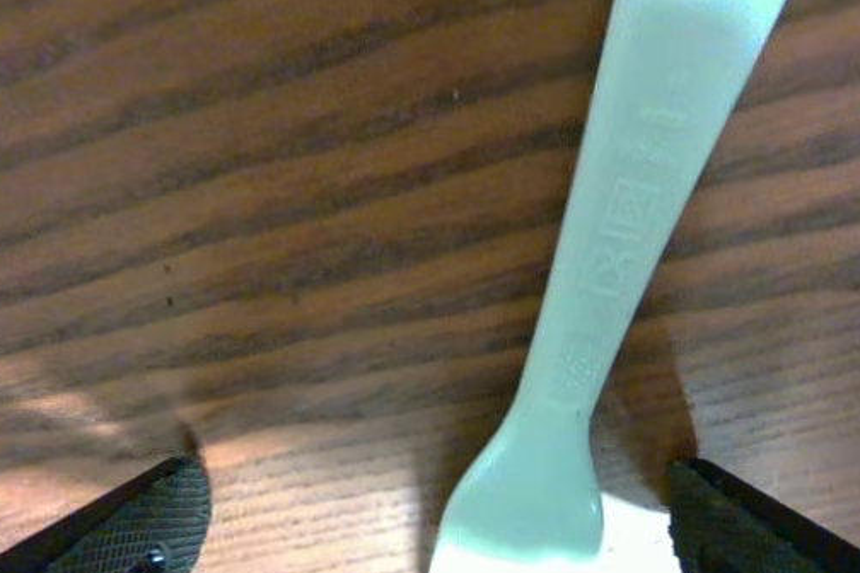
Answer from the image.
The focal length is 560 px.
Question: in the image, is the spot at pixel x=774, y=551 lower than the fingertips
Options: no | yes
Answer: yes

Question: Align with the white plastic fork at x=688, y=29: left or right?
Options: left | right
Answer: right

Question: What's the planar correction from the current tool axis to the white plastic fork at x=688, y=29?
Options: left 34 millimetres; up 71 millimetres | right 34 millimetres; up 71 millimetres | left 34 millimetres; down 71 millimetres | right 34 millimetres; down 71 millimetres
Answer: right 34 millimetres; up 71 millimetres

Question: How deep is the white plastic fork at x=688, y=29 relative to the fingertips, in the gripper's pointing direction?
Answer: 8 millimetres

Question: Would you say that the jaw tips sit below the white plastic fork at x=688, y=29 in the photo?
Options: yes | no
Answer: yes

